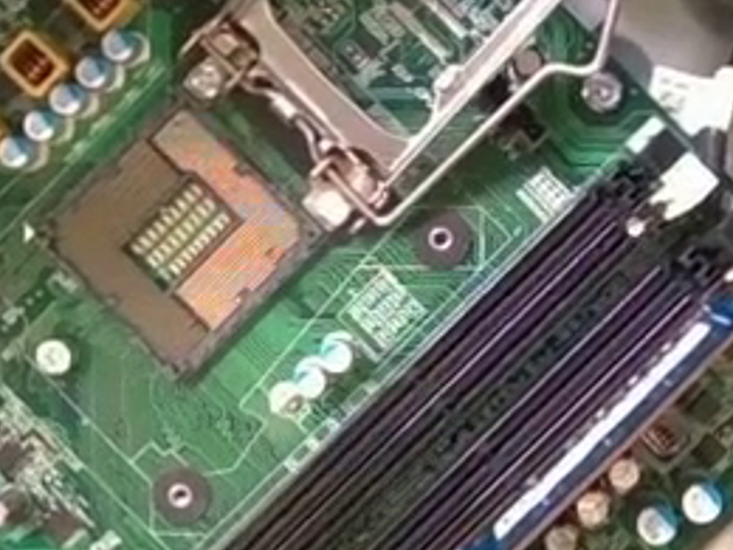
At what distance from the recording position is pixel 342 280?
0.227m

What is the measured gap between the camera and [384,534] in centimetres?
22.3

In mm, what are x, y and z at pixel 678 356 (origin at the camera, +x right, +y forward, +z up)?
(56, 197, -15)

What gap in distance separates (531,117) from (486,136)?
0.040 ft

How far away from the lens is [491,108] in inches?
8.43

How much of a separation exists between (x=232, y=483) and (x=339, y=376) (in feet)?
0.104

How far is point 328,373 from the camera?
22.4cm

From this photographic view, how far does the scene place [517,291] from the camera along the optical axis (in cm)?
21.9

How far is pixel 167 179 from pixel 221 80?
2.2cm

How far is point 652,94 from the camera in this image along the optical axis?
22.1 cm

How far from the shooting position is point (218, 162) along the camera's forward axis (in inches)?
8.82

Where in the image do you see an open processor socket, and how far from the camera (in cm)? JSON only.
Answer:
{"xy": [184, 232], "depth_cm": 22.8}

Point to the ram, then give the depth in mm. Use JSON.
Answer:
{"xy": [587, 432], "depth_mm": 213}

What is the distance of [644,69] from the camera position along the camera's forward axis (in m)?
0.227

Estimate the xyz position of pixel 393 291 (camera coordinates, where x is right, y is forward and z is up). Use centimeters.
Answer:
(0.6, 22.6, -0.3)

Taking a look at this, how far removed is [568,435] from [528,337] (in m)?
0.021
